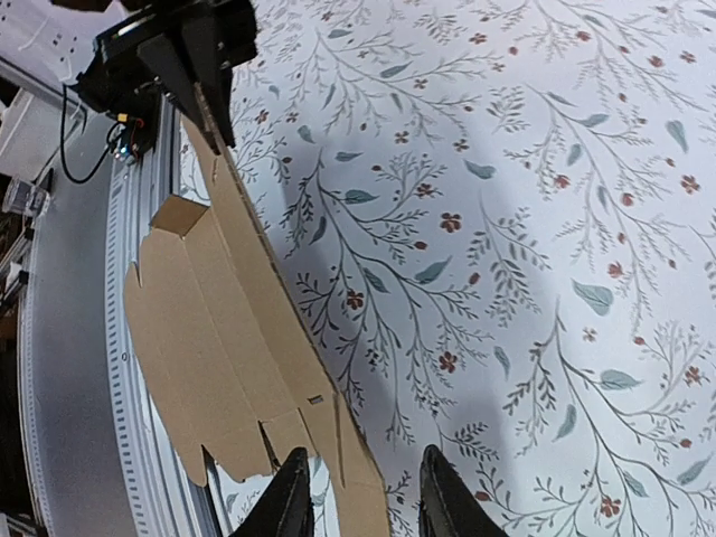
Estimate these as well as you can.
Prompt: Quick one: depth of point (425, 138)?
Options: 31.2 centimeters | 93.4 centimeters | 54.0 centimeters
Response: 31.2 centimeters

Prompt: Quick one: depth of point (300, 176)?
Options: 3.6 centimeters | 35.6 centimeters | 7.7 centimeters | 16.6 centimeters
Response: 35.6 centimeters

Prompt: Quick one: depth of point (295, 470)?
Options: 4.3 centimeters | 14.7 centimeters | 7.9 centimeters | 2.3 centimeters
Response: 7.9 centimeters

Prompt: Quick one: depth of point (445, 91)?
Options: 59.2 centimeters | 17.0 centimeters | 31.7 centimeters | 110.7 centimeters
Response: 31.7 centimeters

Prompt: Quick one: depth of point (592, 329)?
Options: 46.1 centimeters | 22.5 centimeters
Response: 22.5 centimeters

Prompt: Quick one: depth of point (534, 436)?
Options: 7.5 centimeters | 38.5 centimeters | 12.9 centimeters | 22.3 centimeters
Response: 22.3 centimeters

